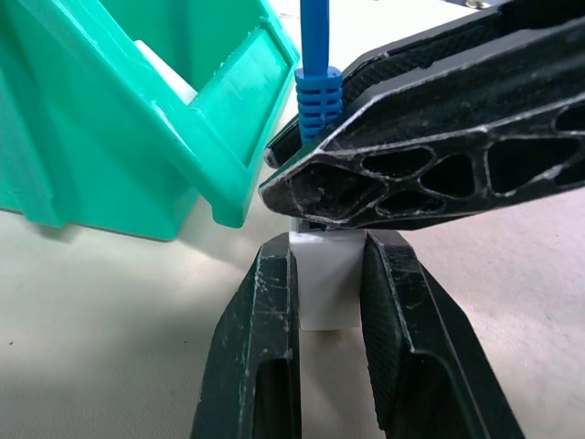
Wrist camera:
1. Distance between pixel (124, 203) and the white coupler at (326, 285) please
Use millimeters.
My estimate is 61 millimeters.
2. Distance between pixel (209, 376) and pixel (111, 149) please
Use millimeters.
My estimate is 63 millimeters.
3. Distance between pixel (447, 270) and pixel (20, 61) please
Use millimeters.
My estimate is 125 millimeters.
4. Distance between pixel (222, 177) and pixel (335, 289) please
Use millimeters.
My estimate is 38 millimeters.
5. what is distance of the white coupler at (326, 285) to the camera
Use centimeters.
I'd say 8.8 centimeters.
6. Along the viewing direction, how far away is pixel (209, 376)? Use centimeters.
Looks like 5.7 centimeters.
